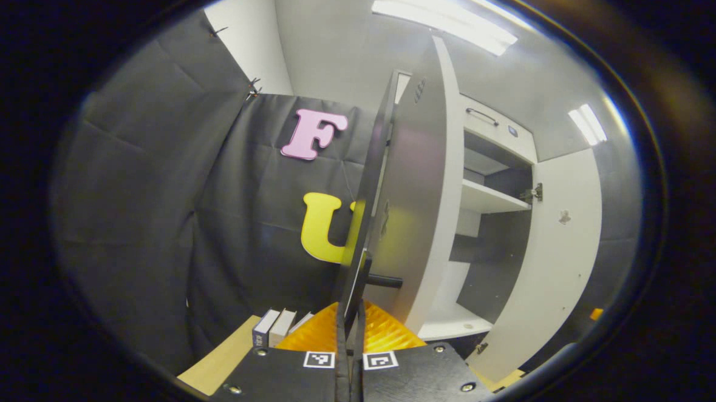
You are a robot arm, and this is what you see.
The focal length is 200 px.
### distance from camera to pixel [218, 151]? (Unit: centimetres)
32.8

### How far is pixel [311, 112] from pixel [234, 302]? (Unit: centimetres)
53.5

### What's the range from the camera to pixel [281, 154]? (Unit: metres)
0.384

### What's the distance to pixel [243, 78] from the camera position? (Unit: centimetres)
33.2

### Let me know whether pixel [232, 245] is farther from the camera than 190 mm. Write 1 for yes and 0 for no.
1

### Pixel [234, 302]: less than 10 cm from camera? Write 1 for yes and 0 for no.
0

